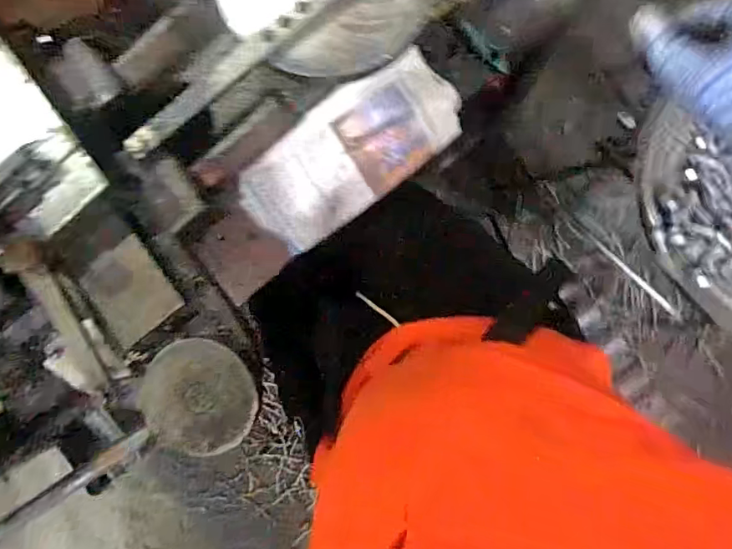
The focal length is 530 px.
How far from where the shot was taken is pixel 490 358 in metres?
0.495

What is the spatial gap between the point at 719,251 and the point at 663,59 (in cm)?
31.9

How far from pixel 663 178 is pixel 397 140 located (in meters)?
0.303

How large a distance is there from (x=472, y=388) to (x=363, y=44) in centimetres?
31.0

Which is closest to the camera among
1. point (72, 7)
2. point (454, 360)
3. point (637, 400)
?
point (454, 360)

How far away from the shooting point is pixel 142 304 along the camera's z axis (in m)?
0.455

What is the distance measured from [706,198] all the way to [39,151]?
0.649 m

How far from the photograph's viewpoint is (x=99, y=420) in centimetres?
68.4

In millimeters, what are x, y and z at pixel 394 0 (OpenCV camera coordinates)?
(23, -228, 442)

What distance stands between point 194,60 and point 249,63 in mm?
80

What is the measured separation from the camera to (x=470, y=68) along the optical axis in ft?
1.959

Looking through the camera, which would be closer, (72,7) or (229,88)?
(229,88)

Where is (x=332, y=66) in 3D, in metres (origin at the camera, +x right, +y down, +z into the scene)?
(-0.030, -0.179, 0.455)

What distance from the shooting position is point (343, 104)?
1.772 feet

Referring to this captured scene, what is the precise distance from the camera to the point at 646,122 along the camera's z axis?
0.609 m

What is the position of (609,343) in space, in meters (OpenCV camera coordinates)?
(0.304, 0.086, 0.676)

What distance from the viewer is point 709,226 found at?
1.940ft

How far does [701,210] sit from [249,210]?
493mm

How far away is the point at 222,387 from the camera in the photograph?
44.1cm

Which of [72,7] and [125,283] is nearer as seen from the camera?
[125,283]

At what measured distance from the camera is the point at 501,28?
0.550 m

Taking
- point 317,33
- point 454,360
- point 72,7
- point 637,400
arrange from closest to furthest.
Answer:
1. point 317,33
2. point 454,360
3. point 72,7
4. point 637,400
